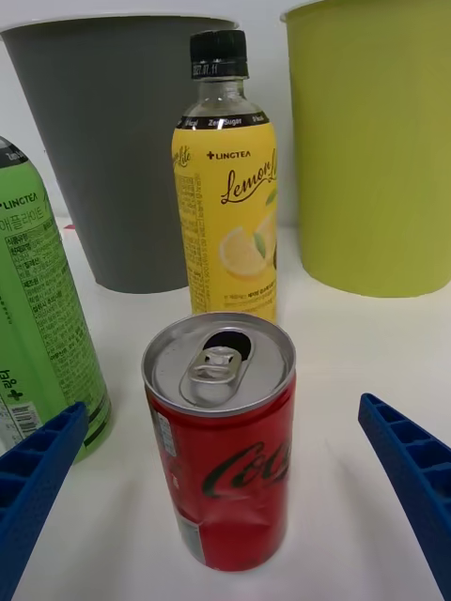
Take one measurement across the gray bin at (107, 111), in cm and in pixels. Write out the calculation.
True span ≈ 23.4 cm
Edges: (117, 17), (117, 290)
Apparent span = 290 - 17 = 273 px
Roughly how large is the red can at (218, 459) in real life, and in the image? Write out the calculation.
True span ≈ 11.0 cm
Edges: (218, 313), (218, 569)
Apparent span = 569 - 313 = 256 px
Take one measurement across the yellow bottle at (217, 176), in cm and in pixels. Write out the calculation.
True span ≈ 6.0 cm
Edges: (175, 177), (276, 175)
Apparent span = √((276 - 175)² + (177 - 175)²) = 101 px
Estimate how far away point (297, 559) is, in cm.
16.4
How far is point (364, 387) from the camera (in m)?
0.251
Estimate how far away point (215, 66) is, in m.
0.191
